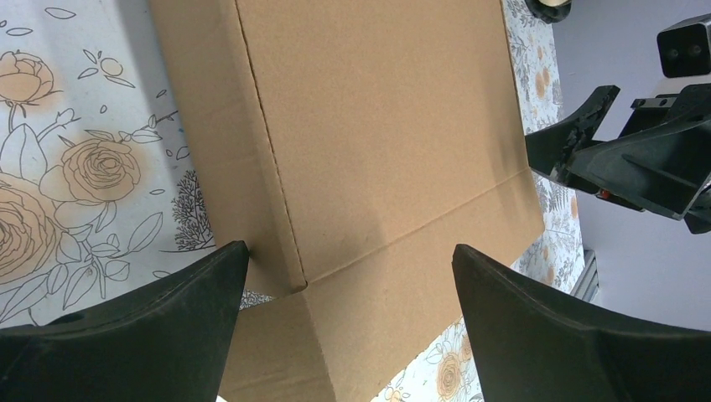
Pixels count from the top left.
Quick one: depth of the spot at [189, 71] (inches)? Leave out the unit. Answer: 6.0
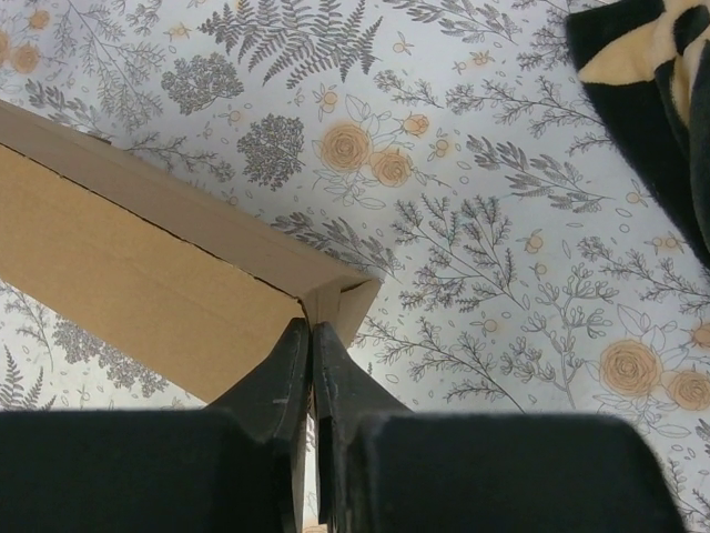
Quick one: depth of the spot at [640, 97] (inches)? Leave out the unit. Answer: 14.1
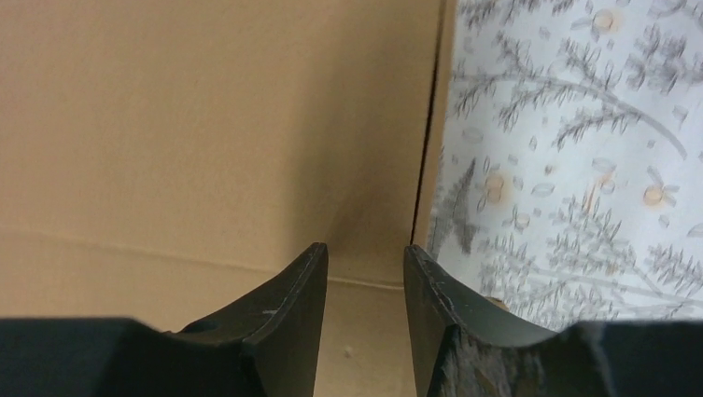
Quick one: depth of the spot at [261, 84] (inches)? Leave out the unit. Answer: 6.2
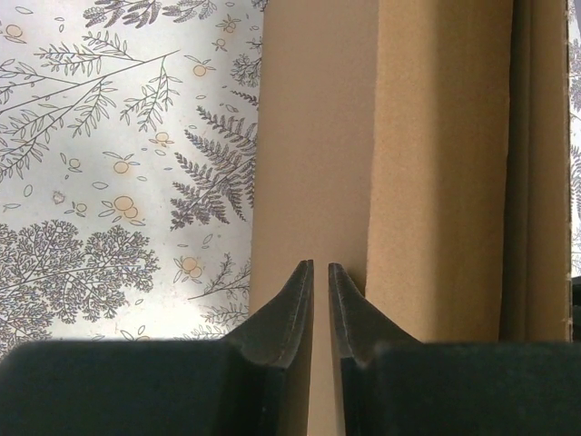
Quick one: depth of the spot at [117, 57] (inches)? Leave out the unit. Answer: 10.7
